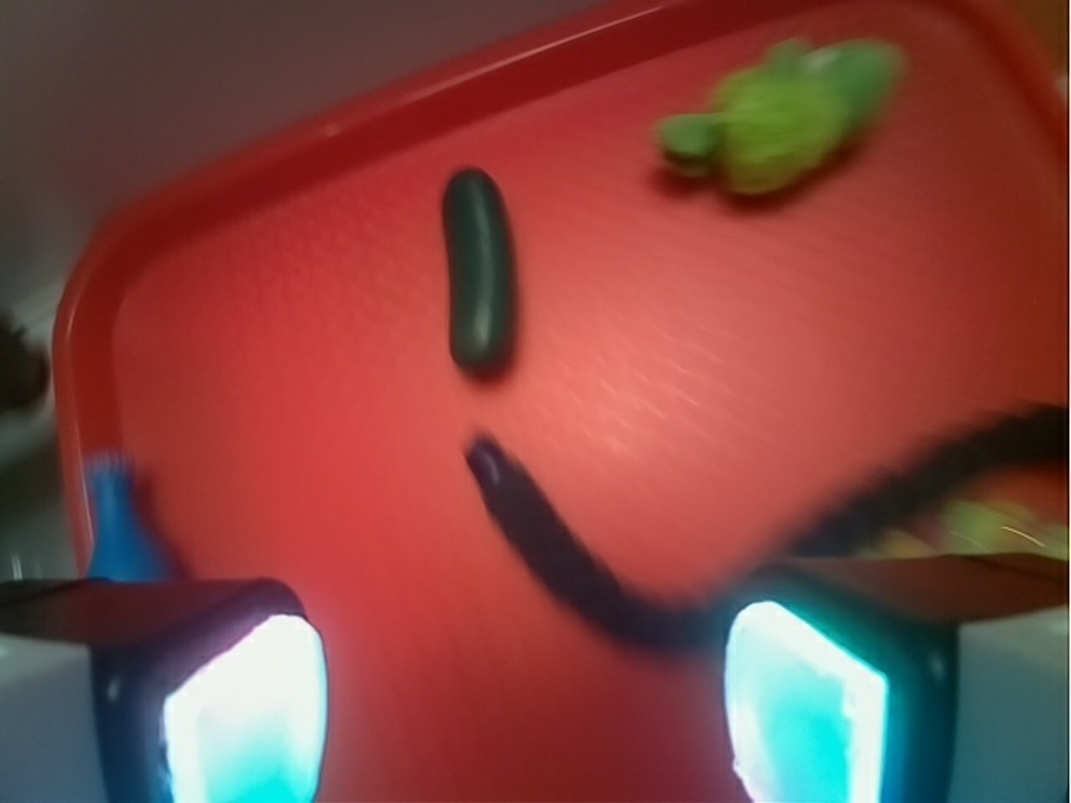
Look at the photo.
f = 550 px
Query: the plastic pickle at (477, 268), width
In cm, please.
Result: ~2.4 cm.
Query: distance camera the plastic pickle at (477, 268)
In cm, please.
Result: ~19.5 cm.
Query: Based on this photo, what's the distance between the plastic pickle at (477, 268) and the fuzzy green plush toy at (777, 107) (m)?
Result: ~0.110 m.
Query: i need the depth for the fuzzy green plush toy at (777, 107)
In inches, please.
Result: ~6.7 in.
